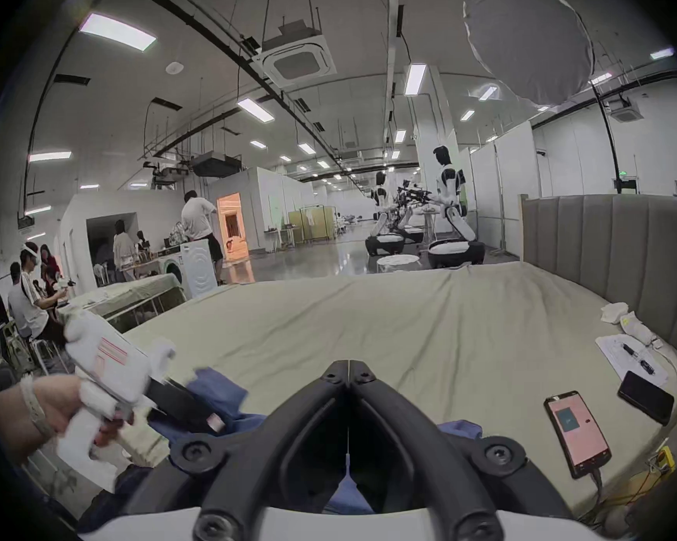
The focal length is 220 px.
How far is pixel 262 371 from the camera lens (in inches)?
17.98

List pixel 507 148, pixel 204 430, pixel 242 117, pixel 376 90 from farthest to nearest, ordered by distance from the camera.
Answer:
pixel 242 117 → pixel 376 90 → pixel 507 148 → pixel 204 430

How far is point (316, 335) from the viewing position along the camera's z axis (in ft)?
1.97

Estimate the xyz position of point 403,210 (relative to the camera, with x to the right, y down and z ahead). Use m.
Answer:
(1.546, -1.449, 4.976)

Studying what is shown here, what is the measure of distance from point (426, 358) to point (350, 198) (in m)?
7.83

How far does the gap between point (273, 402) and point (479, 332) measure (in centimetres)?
49.8

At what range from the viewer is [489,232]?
124.28 inches

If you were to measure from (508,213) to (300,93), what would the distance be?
674.9 centimetres

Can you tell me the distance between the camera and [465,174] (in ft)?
12.24

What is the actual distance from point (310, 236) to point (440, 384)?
26.263ft

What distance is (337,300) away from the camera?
0.86 m

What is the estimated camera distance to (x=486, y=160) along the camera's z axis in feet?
9.14

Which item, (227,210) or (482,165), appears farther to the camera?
(227,210)

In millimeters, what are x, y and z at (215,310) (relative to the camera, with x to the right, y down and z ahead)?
(-585, 188, 935)

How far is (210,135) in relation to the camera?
625.1 cm

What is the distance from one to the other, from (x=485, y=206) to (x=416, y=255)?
156.1cm

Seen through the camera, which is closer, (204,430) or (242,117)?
(204,430)

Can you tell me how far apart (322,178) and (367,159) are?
2.10 meters

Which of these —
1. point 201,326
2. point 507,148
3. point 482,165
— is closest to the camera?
point 201,326

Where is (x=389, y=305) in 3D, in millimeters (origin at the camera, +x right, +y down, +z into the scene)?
(177, 121, 742)

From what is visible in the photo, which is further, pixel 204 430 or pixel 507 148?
pixel 507 148

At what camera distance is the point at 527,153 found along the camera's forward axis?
1.69 metres

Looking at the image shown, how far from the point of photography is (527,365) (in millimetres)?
301
